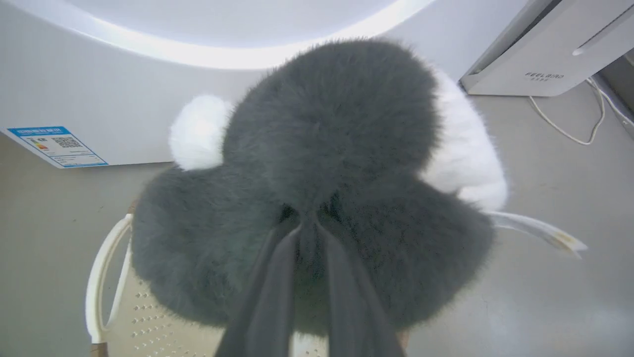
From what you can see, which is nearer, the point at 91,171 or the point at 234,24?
the point at 234,24

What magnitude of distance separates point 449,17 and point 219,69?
10.02 inches

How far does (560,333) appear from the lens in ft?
1.367

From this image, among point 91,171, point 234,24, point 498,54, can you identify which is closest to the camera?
point 234,24

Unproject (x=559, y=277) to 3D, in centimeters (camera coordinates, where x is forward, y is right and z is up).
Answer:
(47.0, 50.5, -21.7)

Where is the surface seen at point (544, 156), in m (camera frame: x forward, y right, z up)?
(0.635, 0.625, 0.042)

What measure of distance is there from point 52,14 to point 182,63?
10.7 centimetres

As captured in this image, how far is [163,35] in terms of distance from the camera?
0.239m

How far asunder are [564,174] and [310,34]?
2.533 ft

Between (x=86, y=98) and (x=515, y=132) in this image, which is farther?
(x=515, y=132)

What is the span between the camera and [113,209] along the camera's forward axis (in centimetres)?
39.5

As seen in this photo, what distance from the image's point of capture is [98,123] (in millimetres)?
307

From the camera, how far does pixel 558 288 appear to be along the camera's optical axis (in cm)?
45.8

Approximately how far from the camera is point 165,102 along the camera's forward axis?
0.297m

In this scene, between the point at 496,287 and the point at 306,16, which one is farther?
the point at 496,287

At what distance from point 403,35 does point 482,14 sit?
0.287 feet

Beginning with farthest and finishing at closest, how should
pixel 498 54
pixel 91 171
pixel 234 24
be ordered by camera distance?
pixel 498 54 → pixel 91 171 → pixel 234 24

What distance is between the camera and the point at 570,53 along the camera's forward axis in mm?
558

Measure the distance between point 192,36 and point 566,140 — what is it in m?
0.976

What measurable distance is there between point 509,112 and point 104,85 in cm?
92.0

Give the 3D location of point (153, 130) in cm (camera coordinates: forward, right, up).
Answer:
(33.8, -22.7, 5.8)

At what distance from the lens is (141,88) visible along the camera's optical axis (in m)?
0.271

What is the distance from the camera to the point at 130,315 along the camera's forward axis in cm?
24.0
